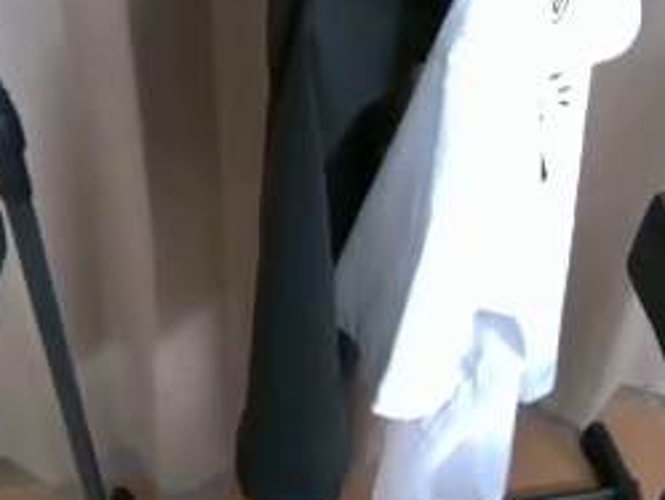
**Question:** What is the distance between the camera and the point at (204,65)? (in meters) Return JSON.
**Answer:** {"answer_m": 0.887}

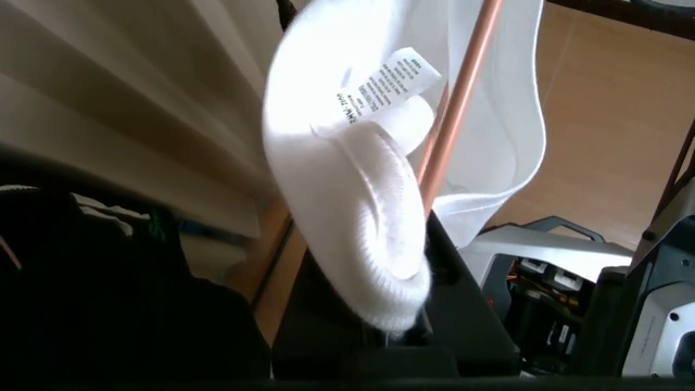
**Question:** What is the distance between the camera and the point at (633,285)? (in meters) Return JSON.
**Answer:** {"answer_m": 0.403}

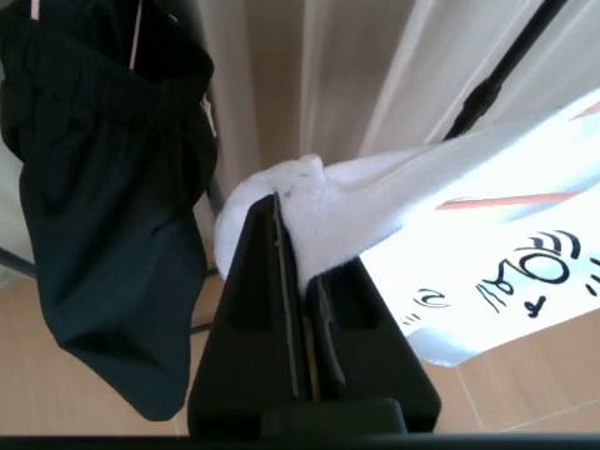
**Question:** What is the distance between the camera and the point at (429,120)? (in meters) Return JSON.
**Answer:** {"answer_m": 1.024}

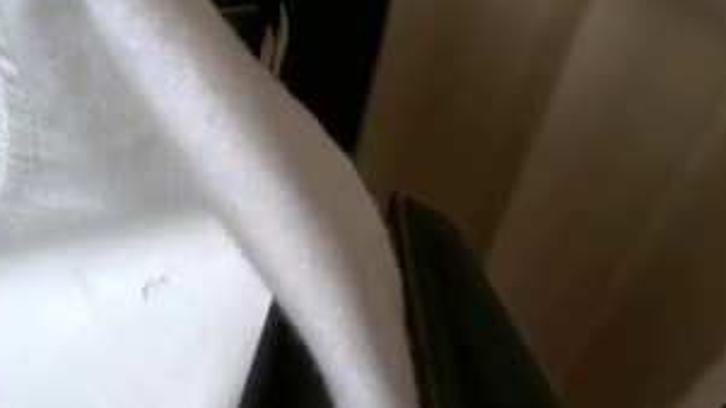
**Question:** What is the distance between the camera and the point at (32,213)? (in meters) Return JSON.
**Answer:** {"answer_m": 0.133}

